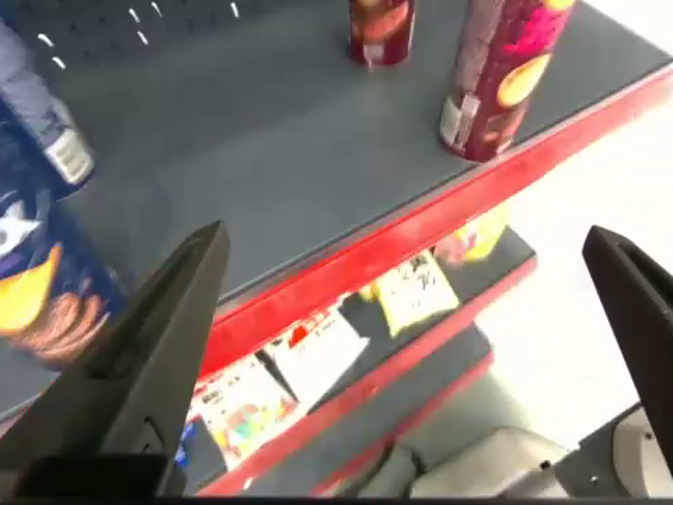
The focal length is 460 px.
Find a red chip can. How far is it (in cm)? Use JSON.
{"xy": [513, 27], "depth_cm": 29.9}
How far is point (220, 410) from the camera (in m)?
0.633
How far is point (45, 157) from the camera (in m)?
0.314
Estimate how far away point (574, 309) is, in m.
1.385
